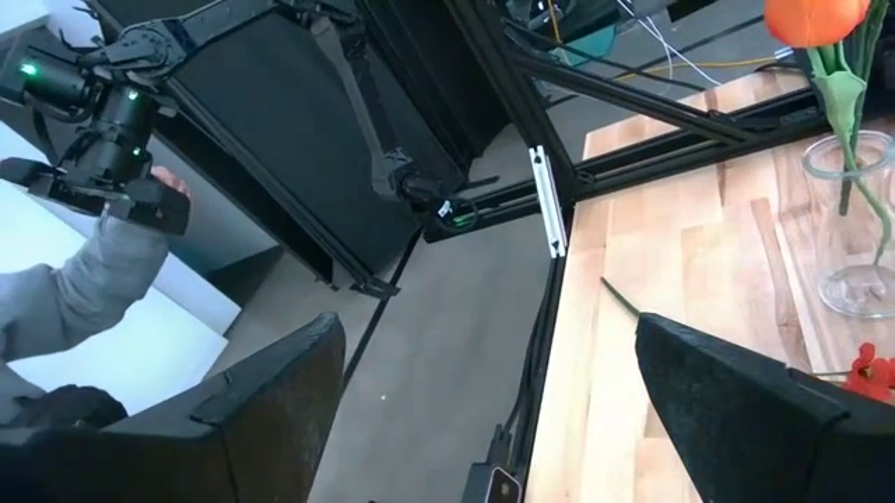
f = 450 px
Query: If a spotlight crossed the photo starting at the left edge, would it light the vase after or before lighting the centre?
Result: after
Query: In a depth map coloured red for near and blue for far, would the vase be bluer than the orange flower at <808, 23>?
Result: yes
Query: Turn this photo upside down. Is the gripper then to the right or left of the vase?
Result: right
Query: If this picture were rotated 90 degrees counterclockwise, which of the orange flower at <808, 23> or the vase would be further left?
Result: the orange flower
